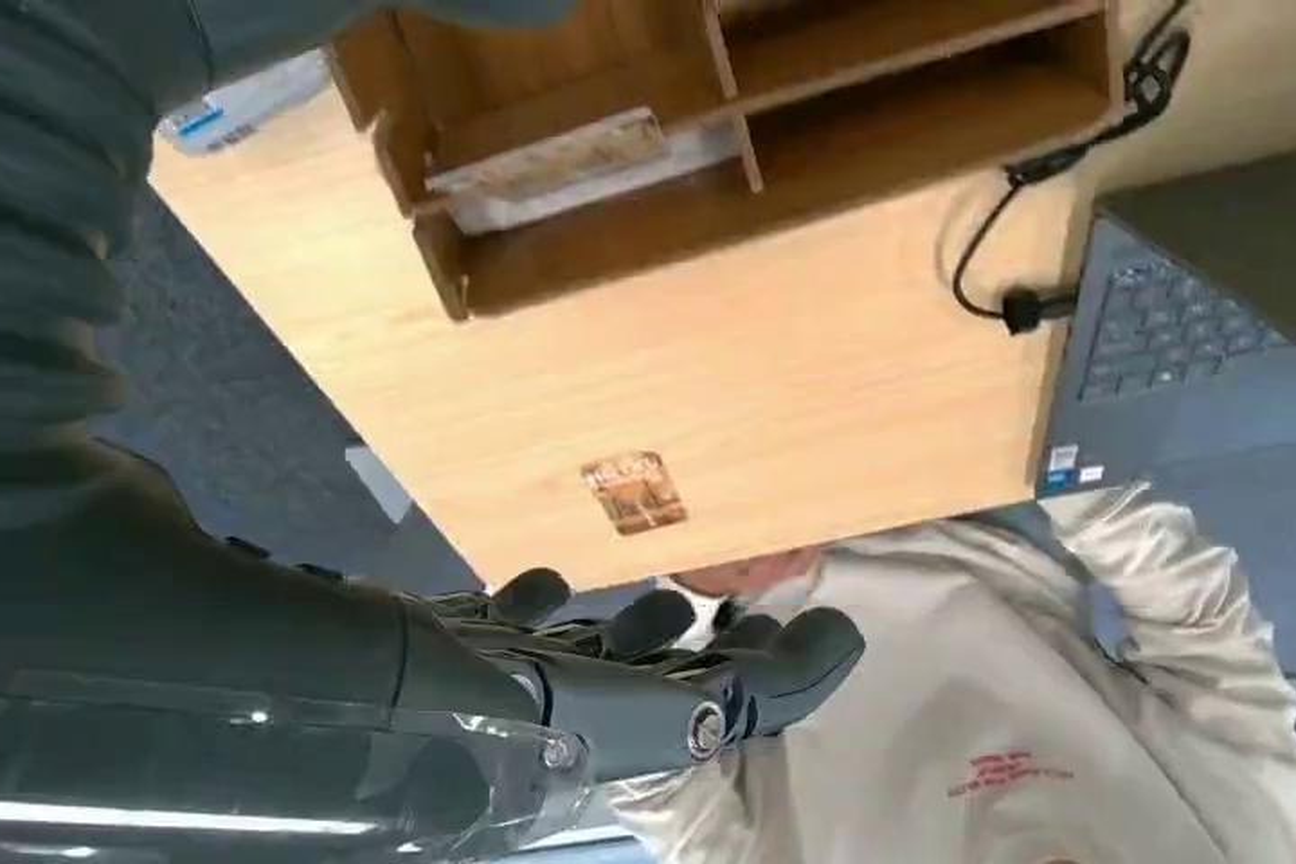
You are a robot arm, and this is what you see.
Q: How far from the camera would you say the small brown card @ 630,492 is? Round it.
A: 55cm
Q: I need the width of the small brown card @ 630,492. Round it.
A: 5cm
